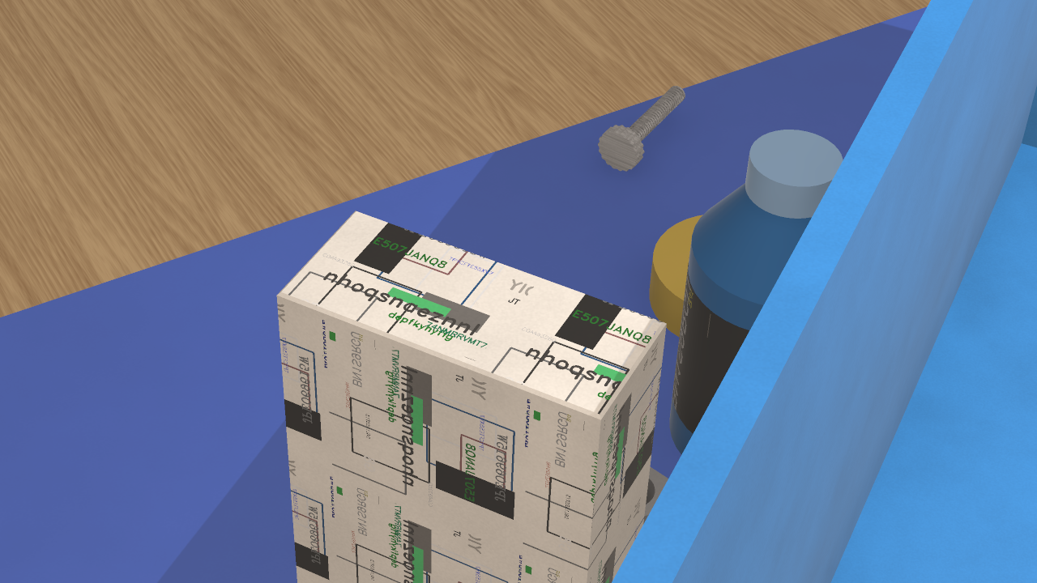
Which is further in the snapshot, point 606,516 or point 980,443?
point 980,443

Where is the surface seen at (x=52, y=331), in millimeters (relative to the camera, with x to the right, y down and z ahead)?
(-177, 15, 714)

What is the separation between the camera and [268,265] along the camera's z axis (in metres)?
0.747

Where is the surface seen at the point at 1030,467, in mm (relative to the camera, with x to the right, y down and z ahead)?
(183, 63, 674)

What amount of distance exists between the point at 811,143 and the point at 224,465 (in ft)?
0.768

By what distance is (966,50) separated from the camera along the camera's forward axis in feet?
1.720

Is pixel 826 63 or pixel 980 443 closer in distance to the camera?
pixel 980 443

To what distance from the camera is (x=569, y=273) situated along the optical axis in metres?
0.749

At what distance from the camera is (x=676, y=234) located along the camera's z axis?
73.9cm

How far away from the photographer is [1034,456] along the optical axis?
26.69 inches

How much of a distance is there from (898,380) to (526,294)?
0.214m

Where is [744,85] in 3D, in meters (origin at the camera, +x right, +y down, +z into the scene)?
(0.102, -0.093, 0.849)

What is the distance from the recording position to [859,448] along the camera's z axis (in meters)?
0.583

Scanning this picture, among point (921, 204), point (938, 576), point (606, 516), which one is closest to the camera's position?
point (606, 516)

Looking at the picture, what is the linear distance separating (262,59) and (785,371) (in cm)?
194.3

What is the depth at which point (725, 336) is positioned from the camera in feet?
2.049

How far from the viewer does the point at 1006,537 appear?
2.128 ft

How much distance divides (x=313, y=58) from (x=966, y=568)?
1739 millimetres

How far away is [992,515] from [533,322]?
0.265 m

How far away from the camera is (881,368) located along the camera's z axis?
1.875ft

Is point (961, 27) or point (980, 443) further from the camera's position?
point (980, 443)

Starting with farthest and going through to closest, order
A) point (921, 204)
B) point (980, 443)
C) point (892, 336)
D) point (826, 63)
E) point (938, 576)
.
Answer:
point (826, 63), point (980, 443), point (938, 576), point (892, 336), point (921, 204)

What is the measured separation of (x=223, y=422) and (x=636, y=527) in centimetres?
22.6
